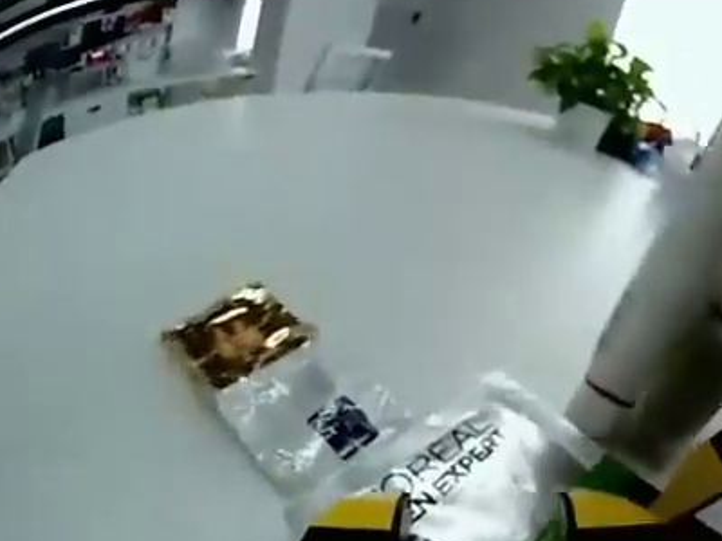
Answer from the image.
Let me know the depth of the gold sachet located at (235, 334). (Unit: inches) Return JSON.
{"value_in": 7.2}
Judging from the image, how far is the silver sachet located at (461, 467) from the tall white tube located at (695, 247) (inches)? Return JSON.
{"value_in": 4.4}
Estimate the camera's range to the potted plant located at (596, 76). (Unit: inches) Return JSON.
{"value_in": 30.1}
How much more depth does the spot at pixel (587, 197) have than the tall white tube located at (695, 247) (inches)? Return JSON.
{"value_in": 15.0}
The silver sachet located at (461, 467) nearer to the lens than the spot at pixel (600, 154)? Return JSON.
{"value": true}
